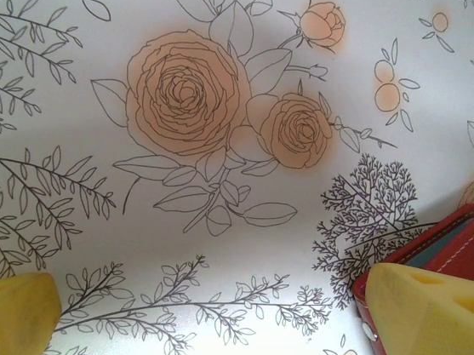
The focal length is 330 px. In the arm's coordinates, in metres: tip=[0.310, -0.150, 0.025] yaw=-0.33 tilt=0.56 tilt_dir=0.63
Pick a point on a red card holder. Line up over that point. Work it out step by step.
Red card holder: at (442, 249)
Where the gripper would land: (196, 265)
Gap right in the picture ≈ 0.094 m
Gap up in the picture ≈ -0.002 m
Picture right, in the arm's axes = (cos(yaw), sin(yaw)) = (cos(-0.33), sin(-0.33)) = (0.946, -0.324)
Picture up, in the arm's axes = (-sin(yaw), cos(yaw)) = (0.324, 0.946)
Move = gap right × picture right + gap up × picture up = 0.094 × (0.946, -0.324) + (-0.002) × (0.324, 0.946) = (0.088, -0.032) m
Goal = tip + move = (0.310, -0.150) + (0.088, -0.032) = (0.398, -0.182) m
Distance to move = √(0.088² + (-0.032)²) = 0.094 m
Lined up before moving (within 0.02 m)? 0.094 ≥ 0.02, so no
